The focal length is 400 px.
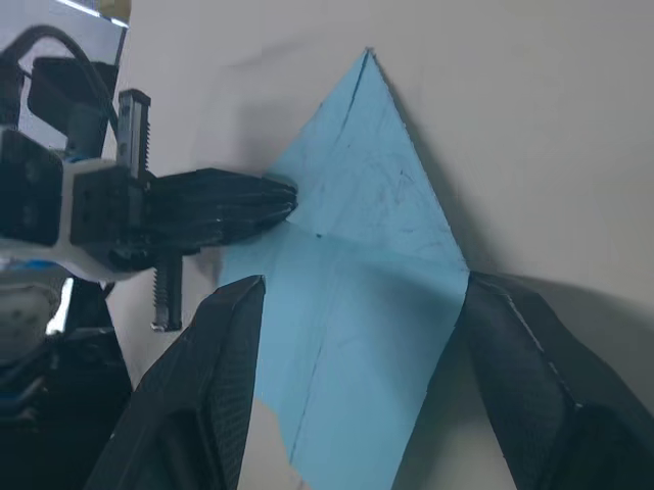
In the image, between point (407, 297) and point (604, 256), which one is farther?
point (407, 297)

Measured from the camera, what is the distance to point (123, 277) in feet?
0.66

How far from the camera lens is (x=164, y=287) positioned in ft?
0.66

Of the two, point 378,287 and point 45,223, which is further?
point 45,223

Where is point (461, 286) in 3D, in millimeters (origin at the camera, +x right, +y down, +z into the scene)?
(34, 11, 100)

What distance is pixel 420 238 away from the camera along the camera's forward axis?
10.8 centimetres

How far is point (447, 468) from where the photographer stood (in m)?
0.09

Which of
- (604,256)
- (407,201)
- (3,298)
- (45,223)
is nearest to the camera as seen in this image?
(604,256)

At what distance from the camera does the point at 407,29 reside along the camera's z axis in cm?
12.7

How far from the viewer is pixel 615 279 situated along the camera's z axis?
78mm

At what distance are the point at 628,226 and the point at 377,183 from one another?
0.07 meters

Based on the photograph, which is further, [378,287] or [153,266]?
[153,266]

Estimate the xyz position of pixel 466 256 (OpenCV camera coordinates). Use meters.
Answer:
(0.035, 0.004, 0.099)

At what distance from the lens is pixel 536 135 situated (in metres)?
0.09

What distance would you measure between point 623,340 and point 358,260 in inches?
2.76

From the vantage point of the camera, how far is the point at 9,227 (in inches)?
6.19

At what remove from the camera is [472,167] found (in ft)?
0.34

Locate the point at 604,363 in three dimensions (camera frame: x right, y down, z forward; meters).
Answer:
(0.046, 0.020, 0.065)

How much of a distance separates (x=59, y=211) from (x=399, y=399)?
166 millimetres

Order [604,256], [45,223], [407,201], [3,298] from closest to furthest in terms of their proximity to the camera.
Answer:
[604,256], [407,201], [45,223], [3,298]

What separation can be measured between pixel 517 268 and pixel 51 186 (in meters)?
0.19

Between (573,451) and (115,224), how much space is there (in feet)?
0.59

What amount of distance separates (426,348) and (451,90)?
0.234ft
